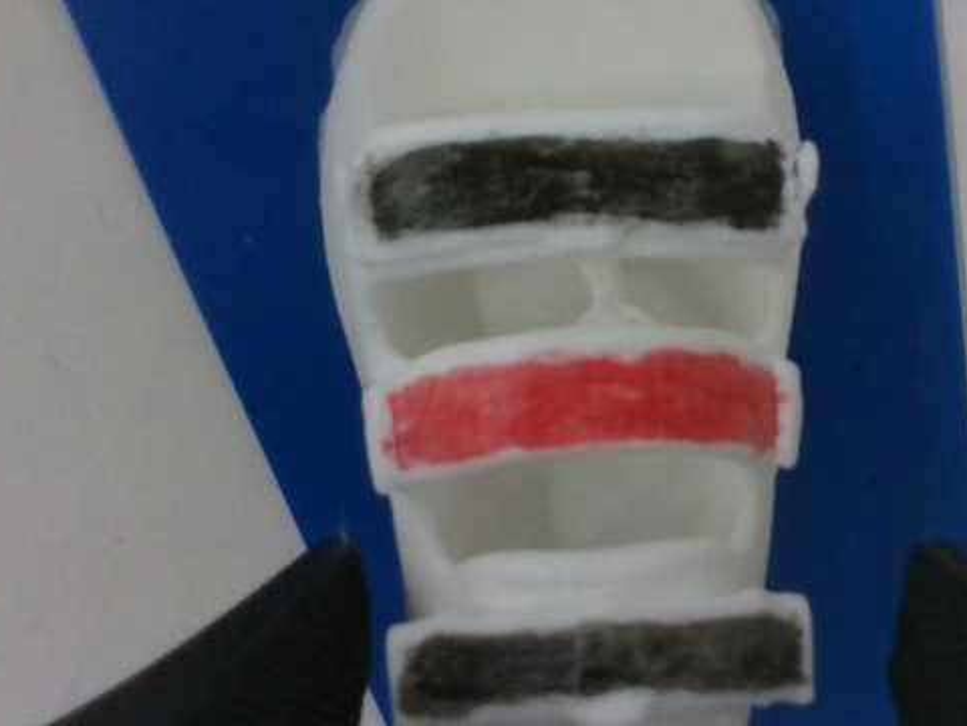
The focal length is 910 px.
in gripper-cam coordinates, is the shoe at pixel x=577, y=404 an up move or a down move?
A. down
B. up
B. up
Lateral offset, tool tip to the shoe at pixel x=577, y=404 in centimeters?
0.7cm to the left
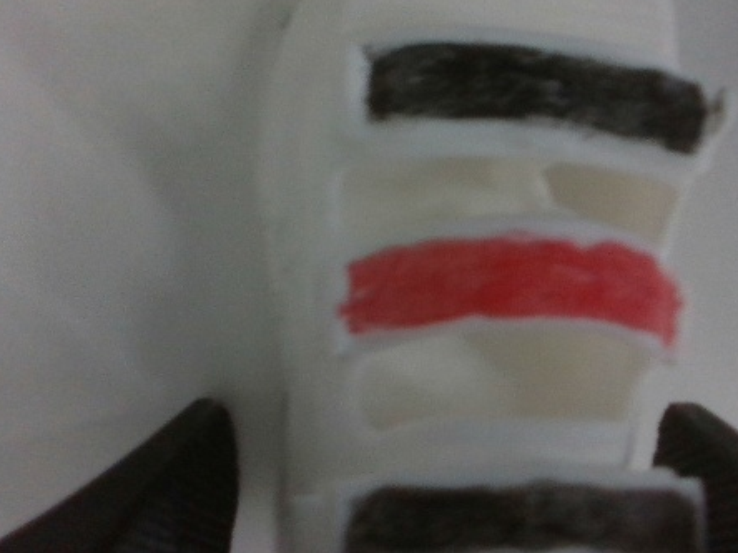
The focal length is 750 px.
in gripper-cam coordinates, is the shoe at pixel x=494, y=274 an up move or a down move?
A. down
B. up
B. up
